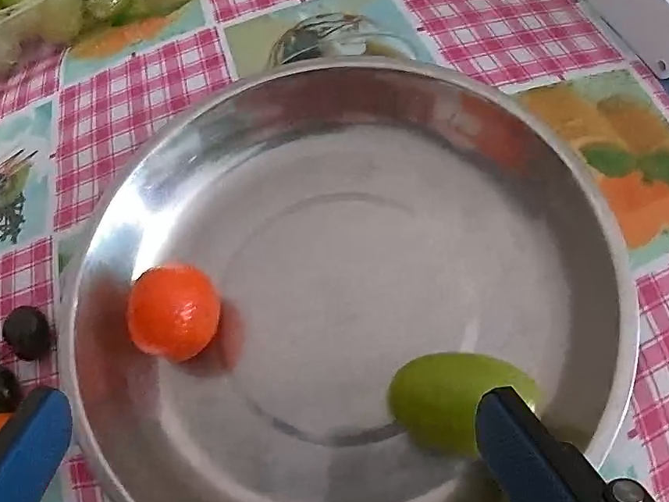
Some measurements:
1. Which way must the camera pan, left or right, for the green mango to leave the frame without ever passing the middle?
Left.
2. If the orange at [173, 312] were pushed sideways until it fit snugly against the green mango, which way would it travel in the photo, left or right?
Right.
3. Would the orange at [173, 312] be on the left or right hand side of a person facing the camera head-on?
Right.
